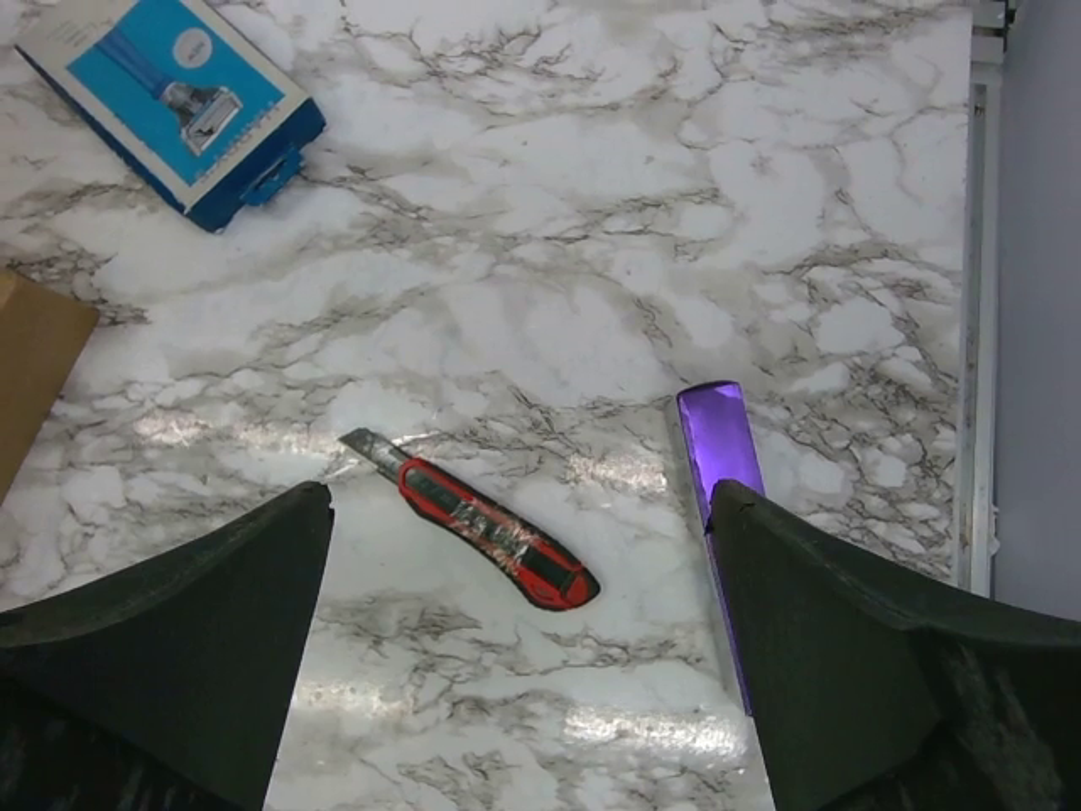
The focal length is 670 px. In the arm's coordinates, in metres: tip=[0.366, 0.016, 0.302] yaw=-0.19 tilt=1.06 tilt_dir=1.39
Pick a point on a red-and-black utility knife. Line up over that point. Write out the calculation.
Red-and-black utility knife: at (537, 565)
Going straight down, the gripper lands at: (546, 522)
Error right in the picture ≈ -0.005 m
Error up in the picture ≈ -0.026 m
Picture right, in the arm's axes = (cos(yaw), sin(yaw)) = (cos(-0.19), sin(-0.19)) = (0.982, -0.189)
Picture up, in the arm's axes = (-sin(yaw), cos(yaw)) = (0.189, 0.982)
Move = error right × picture right + error up × picture up = -0.005 × (0.982, -0.189) + (-0.026) × (0.189, 0.982) = (-0.010, -0.025) m
Target = tip + move = (0.366, 0.016) + (-0.010, -0.025) = (0.356, -0.009) m
Distance to move = √((-0.010)² + (-0.025)²) = 0.027 m
Lined up to begin with (within 0.02 m)? 0.027 ≥ 0.02, so no
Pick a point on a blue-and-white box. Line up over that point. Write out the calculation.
Blue-and-white box: at (200, 114)
Going straight down, the gripper lands at: (546, 522)
Error right in the picture ≈ -0.236 m
Error up in the picture ≈ 0.279 m
Picture right, in the arm's axes = (cos(yaw), sin(yaw)) = (cos(-0.19), sin(-0.19)) = (0.982, -0.189)
Picture up, in the arm's axes = (-sin(yaw), cos(yaw)) = (0.189, 0.982)
Move = error right × picture right + error up × picture up = -0.236 × (0.982, -0.189) + 0.279 × (0.189, 0.982) = (-0.179, 0.319) m
Target = tip + move = (0.366, 0.016) + (-0.179, 0.319) = (0.187, 0.335) m
Distance to move = √((-0.179)² + 0.319²) = 0.366 m
Lined up to begin with (within 0.02 m)? 0.366 ≥ 0.02, so no
